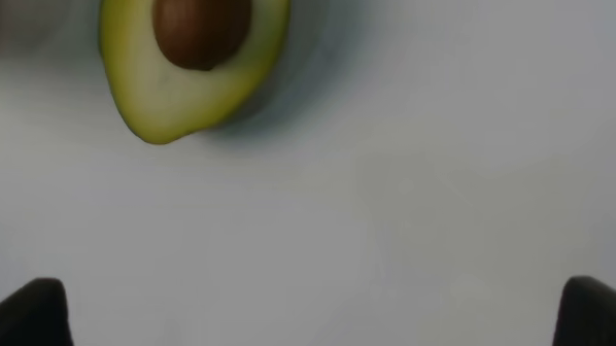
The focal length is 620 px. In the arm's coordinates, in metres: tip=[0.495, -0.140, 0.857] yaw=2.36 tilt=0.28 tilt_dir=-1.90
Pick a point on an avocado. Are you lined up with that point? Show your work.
Avocado: at (194, 20)
Going straight down, the gripper lands at: (336, 171)
Gap right in the picture ≈ -0.045 m
Gap up in the picture ≈ 0.058 m
Picture right, in the arm's axes = (cos(yaw), sin(yaw)) = (cos(2.36), sin(2.36)) = (-0.710, 0.704)
Picture up, in the arm's axes = (-sin(yaw), cos(yaw)) = (-0.704, -0.710)
Move = gap right × picture right + gap up × picture up = -0.045 × (-0.710, 0.704) + 0.058 × (-0.704, -0.710) = (-0.009, -0.073) m
Target = tip + move = (0.495, -0.140) + (-0.009, -0.073) = (0.486, -0.213) m
Distance to move = √((-0.009)² + (-0.073)²) = 0.074 m
Lined up (within 0.02 m)? 0.074 ≥ 0.02, so no
